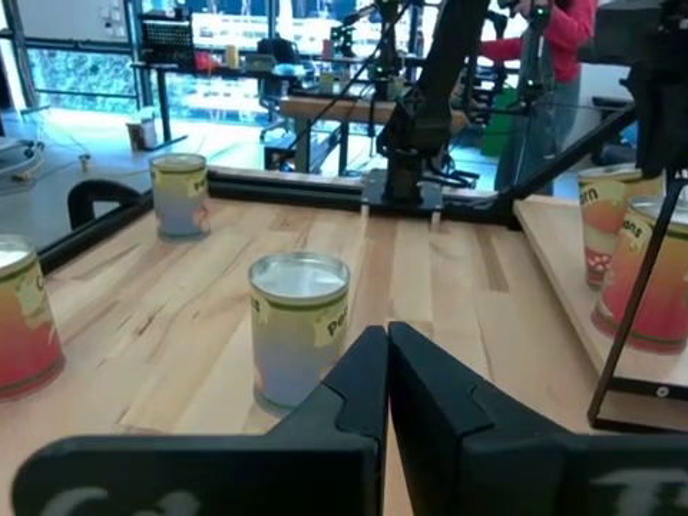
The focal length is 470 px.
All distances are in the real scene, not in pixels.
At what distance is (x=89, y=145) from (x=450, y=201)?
435.6 cm

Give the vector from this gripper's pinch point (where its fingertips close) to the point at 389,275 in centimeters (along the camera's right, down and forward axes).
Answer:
(4.1, 0.0, 41.6)

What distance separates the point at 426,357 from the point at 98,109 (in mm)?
5077

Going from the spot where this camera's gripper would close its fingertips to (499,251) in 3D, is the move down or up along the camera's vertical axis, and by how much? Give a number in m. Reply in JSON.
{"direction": "up", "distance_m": 0.029}

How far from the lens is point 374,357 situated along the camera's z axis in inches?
3.35

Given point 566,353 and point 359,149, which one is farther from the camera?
point 359,149

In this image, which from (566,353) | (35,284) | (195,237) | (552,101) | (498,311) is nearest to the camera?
(35,284)

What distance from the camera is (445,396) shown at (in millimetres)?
70

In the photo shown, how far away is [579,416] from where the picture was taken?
33.7cm

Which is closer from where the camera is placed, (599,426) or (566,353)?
(599,426)

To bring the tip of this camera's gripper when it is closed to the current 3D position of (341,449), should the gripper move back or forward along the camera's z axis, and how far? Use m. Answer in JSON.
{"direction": "back", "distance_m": 0.074}

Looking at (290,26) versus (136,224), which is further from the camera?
(290,26)

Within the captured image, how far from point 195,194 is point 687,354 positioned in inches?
20.02

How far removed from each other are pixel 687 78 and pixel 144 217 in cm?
61.8

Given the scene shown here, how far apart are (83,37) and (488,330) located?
15.770 feet

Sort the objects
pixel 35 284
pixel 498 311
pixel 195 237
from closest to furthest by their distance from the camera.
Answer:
pixel 35 284
pixel 498 311
pixel 195 237

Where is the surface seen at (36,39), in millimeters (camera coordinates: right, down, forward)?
(-2730, -1942, 4082)

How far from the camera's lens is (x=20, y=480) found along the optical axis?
1.42 inches

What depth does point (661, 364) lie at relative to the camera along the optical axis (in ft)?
1.06

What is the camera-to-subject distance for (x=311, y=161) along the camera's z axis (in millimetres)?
2315

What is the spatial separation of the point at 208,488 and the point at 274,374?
282 millimetres

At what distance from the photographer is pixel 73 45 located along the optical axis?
13.312 ft

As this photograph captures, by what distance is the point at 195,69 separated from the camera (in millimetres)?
3652

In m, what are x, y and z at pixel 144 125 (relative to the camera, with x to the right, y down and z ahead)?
(-1.686, -1.118, 3.898)

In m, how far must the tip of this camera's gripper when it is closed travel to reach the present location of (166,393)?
0.28

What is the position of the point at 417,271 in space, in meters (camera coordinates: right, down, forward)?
(0.086, 0.016, 0.541)

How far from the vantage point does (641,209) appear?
0.33m
